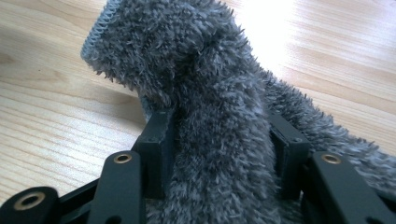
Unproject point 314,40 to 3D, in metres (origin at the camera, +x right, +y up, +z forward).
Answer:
(0.104, 0.064, 0.179)

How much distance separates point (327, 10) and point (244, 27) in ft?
0.35

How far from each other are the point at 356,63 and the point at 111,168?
0.659 feet

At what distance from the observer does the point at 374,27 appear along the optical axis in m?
0.20

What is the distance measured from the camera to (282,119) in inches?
3.40

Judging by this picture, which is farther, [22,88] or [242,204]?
[22,88]

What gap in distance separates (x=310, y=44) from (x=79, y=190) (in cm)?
19.5

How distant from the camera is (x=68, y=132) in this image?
0.11 m

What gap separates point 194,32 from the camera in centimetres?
8.5

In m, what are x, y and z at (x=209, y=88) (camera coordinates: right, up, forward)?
(0.005, 0.010, 0.085)

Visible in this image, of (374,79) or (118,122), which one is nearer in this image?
(118,122)

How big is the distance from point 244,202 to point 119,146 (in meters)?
0.07

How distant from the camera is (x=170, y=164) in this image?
81 millimetres

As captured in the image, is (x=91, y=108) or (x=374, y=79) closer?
(x=91, y=108)

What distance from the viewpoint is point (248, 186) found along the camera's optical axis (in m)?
0.07

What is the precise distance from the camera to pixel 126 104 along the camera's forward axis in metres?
0.12

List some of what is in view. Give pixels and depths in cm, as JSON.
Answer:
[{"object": "grey fuzzy cloth", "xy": [210, 93], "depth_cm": 8.5}]

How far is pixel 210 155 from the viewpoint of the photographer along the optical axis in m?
0.08
